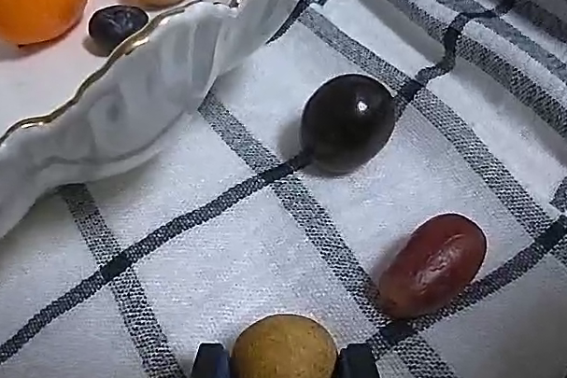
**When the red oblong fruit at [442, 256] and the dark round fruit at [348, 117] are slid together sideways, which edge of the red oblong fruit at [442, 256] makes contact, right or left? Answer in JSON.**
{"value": "left"}

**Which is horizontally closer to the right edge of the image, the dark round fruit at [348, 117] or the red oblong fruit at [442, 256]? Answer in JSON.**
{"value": "the red oblong fruit"}

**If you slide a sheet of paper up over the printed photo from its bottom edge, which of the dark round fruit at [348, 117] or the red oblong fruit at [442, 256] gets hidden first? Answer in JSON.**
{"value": "the red oblong fruit"}

